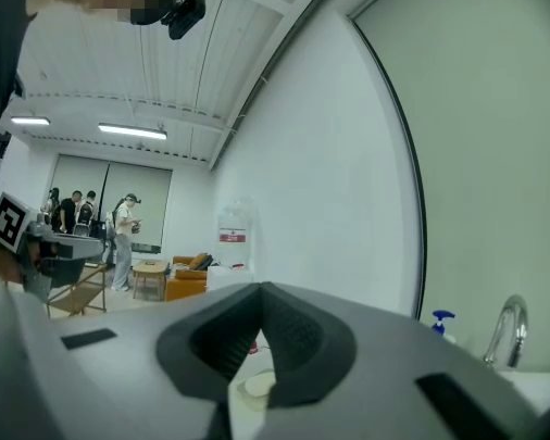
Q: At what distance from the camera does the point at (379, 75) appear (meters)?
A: 0.53 metres.
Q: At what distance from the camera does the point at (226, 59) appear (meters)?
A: 1.23 metres.
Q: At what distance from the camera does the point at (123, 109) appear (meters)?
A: 1.58 metres.
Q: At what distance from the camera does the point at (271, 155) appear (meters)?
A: 1.18 metres.
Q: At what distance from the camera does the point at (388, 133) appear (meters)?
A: 0.43 metres.
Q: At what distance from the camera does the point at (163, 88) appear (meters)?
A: 1.50 metres.
